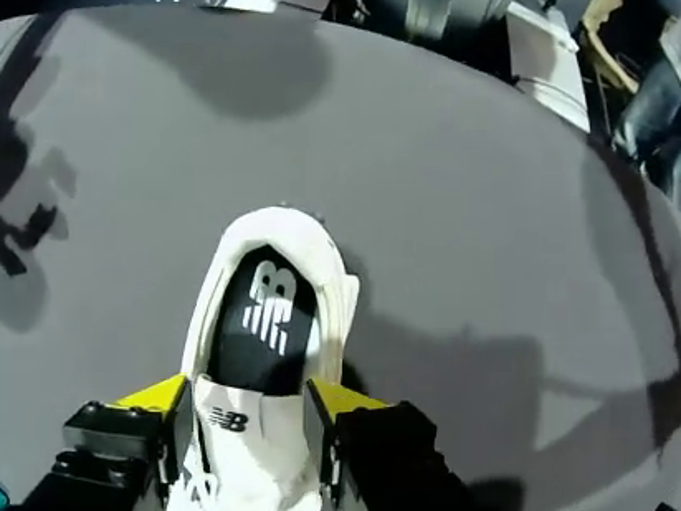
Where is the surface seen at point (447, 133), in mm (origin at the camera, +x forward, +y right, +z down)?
(289, 99, -106)

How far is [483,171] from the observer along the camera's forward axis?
11.18 inches

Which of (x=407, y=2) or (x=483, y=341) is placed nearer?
(x=483, y=341)

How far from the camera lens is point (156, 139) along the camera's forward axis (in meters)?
0.268

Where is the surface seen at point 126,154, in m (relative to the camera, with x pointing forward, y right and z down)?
(0.263, -0.189, -0.093)

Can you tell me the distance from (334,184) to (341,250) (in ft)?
0.173

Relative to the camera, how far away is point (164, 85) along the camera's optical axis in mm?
281

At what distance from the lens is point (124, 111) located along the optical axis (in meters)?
0.273

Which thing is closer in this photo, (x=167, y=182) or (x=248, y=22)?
(x=167, y=182)

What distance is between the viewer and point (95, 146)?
10.36 inches

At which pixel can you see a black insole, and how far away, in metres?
[263,328], 0.208 metres

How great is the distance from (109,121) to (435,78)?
322 millimetres

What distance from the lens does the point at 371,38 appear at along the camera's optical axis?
1.007 ft

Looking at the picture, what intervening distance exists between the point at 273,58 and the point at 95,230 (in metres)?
0.231

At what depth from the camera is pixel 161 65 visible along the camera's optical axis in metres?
0.287

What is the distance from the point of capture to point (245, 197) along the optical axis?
263 mm

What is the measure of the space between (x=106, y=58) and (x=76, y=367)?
1.106 feet

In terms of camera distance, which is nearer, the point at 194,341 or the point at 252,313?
the point at 194,341
